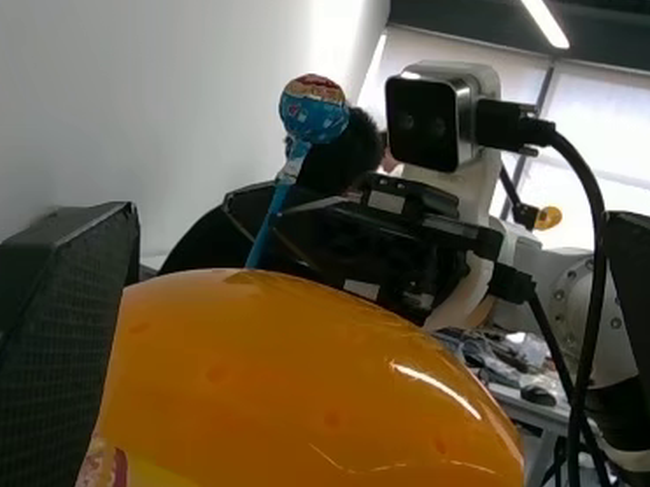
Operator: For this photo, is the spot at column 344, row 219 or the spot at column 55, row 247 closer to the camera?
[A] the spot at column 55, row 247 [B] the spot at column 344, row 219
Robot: [A]
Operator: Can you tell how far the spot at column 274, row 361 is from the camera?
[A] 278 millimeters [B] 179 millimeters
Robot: [B]
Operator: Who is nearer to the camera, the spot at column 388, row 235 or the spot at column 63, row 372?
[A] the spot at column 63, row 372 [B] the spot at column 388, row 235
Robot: [A]
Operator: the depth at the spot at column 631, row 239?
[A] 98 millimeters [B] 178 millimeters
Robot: [A]
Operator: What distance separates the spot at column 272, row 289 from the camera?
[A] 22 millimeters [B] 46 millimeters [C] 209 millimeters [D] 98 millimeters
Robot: [C]
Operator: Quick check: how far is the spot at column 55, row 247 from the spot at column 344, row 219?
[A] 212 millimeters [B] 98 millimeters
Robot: [A]
